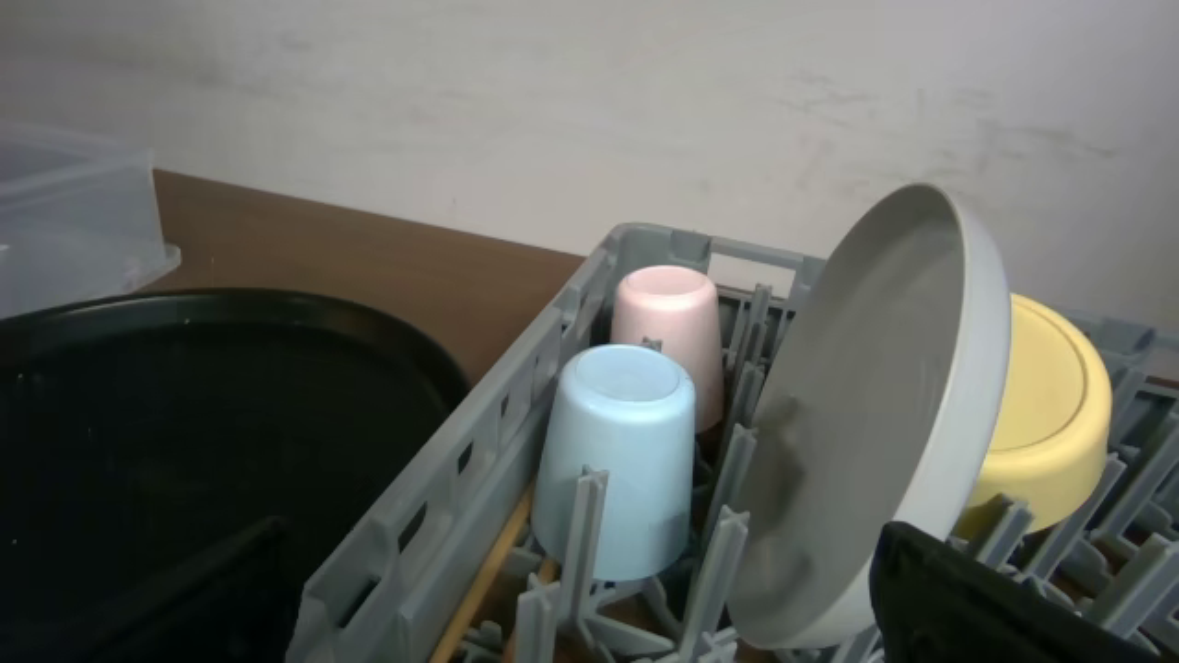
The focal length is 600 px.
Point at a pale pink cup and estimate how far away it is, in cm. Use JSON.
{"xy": [665, 301], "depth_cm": 32.4}
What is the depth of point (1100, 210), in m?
0.498
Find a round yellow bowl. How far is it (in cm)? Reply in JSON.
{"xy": [1045, 453], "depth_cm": 22.7}
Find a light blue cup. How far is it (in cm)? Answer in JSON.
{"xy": [623, 404], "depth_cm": 23.0}
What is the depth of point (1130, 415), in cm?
38.9
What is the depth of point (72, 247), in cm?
42.9
